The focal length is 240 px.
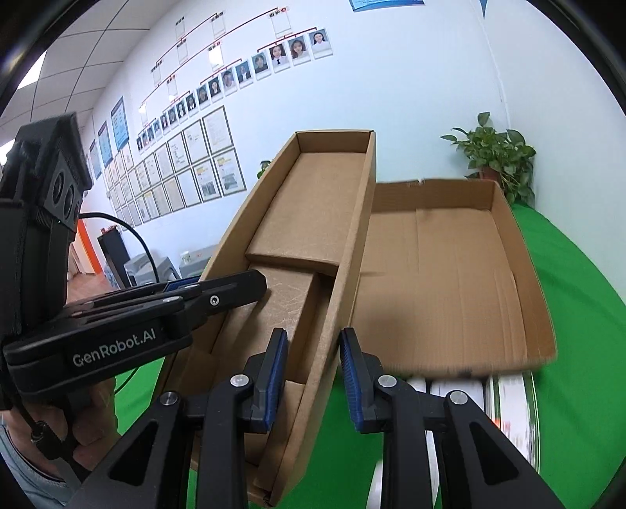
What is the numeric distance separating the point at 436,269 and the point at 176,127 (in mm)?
2153

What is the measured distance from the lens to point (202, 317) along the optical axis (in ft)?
0.348

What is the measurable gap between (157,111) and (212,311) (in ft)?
8.066

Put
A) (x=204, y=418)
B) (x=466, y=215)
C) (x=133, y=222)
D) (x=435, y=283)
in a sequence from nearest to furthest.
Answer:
(x=204, y=418), (x=435, y=283), (x=466, y=215), (x=133, y=222)

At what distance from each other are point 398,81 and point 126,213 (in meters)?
3.324

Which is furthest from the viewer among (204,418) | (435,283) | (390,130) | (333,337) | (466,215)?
(390,130)

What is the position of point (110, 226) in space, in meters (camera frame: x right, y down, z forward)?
(-3.192, -0.727, 2.754)

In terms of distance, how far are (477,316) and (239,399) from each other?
34.5cm

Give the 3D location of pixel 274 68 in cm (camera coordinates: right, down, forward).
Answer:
(-23.2, -123.8, 105.6)

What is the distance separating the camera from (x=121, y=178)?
7.089ft

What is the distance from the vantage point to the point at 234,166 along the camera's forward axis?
1532mm

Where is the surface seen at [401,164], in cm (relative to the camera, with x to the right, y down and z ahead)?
(47.2, -57.4, 112.6)

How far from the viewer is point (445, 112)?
2.865 ft

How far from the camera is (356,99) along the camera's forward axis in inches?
40.19

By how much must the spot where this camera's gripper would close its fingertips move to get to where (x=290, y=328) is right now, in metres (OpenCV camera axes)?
(-0.013, -0.005, 0.006)

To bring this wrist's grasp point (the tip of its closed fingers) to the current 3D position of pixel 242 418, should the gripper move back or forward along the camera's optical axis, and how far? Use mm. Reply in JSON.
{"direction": "back", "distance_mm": 65}

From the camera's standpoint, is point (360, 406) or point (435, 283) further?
point (435, 283)

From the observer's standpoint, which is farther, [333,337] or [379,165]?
[379,165]

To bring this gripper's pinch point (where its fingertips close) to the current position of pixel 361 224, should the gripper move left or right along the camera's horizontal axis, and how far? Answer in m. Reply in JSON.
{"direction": "right", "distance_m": 0.028}

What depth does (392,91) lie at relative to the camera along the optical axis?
925 mm

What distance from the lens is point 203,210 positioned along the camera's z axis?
1.849m

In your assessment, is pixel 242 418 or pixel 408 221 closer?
pixel 242 418

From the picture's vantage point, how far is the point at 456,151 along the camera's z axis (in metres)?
0.957

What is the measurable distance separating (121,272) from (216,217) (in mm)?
2365

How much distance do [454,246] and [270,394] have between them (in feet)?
1.375

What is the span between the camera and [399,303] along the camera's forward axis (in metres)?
0.352

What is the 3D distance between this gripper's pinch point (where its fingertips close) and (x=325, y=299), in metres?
0.032
